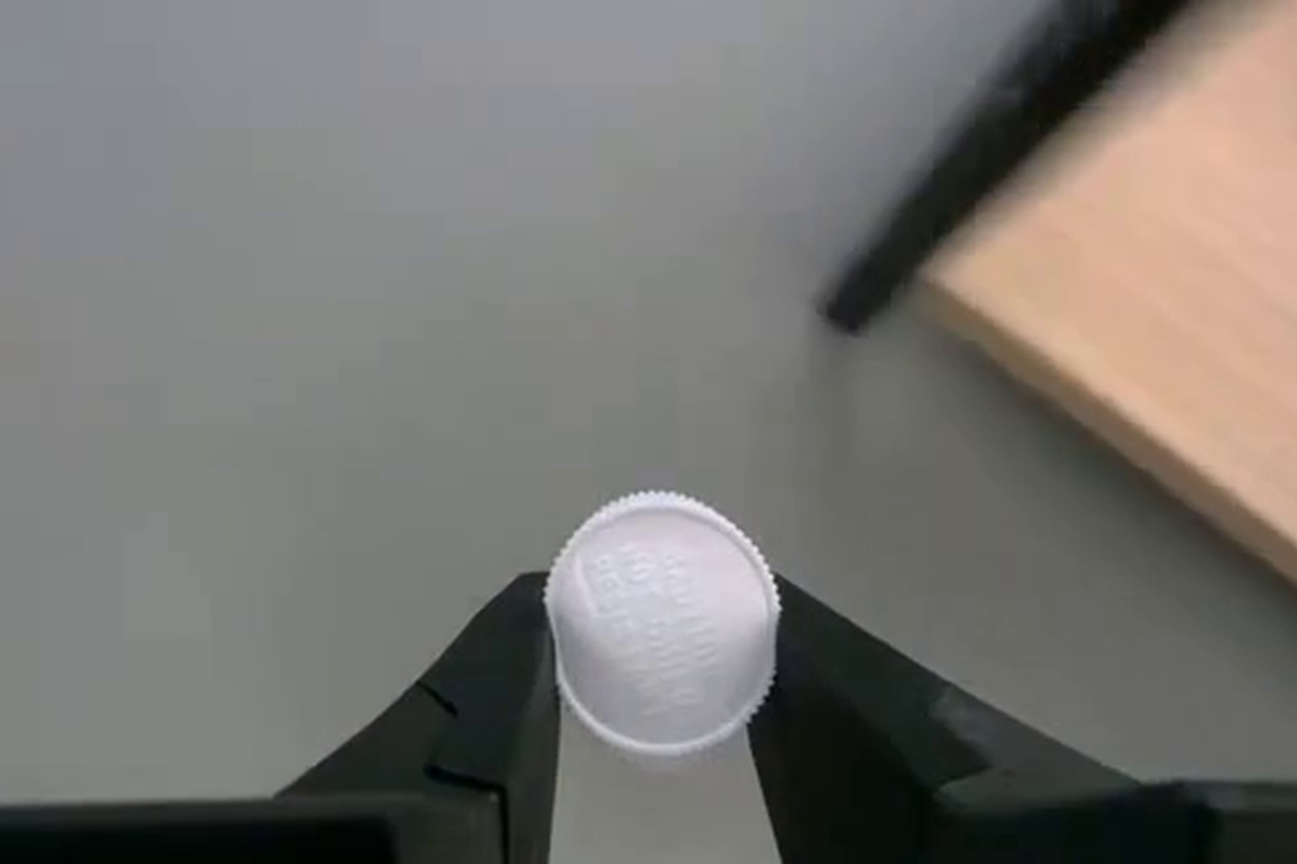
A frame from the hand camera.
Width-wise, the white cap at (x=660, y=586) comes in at 0.024 meters.
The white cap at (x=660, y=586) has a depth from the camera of 0.094 meters.
